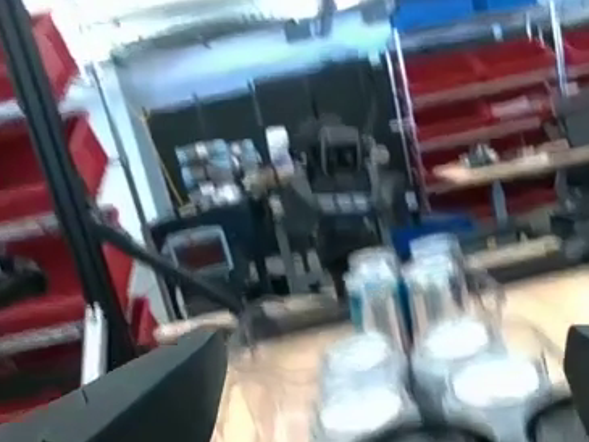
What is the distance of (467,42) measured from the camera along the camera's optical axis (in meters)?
3.464

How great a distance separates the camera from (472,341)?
0.325 meters

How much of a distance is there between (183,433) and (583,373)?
2.92 inches

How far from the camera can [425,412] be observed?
0.301m

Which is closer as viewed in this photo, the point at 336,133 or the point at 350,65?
the point at 336,133

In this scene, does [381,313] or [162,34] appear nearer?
[381,313]

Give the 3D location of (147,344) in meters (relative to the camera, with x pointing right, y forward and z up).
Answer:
(-0.236, 0.865, -0.202)

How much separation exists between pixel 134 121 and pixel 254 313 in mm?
3501

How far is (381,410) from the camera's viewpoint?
27.2cm

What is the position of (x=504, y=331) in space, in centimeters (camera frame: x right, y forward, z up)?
(25.2, 59.8, -13.3)

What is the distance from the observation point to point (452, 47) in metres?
3.463

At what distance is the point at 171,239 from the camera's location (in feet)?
9.265

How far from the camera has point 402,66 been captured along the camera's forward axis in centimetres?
346.9

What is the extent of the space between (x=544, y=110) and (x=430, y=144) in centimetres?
75.2

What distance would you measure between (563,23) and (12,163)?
347.9 cm

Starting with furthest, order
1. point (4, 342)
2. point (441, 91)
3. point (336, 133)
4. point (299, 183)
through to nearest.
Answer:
point (441, 91) → point (4, 342) → point (336, 133) → point (299, 183)

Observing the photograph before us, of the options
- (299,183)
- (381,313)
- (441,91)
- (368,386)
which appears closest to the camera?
(368,386)

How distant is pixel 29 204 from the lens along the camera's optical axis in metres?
1.690

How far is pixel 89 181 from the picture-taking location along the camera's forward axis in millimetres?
1807

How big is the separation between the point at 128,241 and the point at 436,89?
9.862 ft

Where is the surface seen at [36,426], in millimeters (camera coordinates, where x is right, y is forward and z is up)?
(-31, 65, -25)

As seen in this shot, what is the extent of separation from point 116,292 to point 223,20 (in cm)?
380.1

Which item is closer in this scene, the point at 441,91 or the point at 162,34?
the point at 441,91
